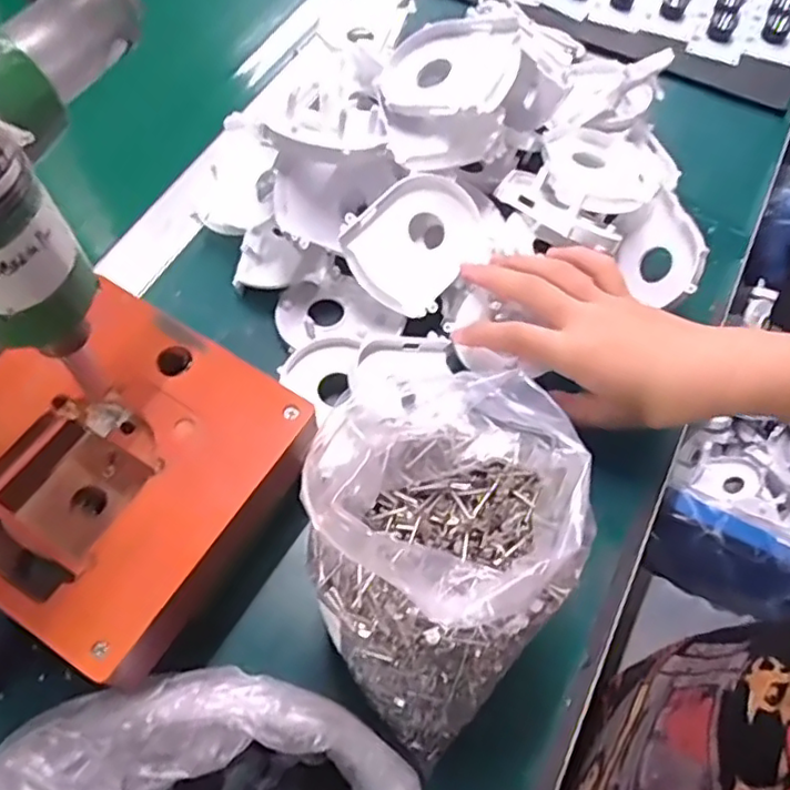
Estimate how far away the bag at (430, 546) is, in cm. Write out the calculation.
Endpoints: (432, 377), (432, 766)
Actual size: about 17.0 cm
Size in the image = 766 - 377 = 389 px
Focal length: about 660 px
Distance = focal length * actual size / size in the image = 660 * 17.0 / 389 = 28.8 cm
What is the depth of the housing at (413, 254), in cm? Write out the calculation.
Endpoints: (466, 190), (366, 291)
Actual size: about 8.8 cm
Size in the image = sqrt((466 - 366)^2 + (291 - 190)^2) = 142 px
Distance = focal length * actual size / size in the image = 660 * 8.8 / 142 = 40.9 cm
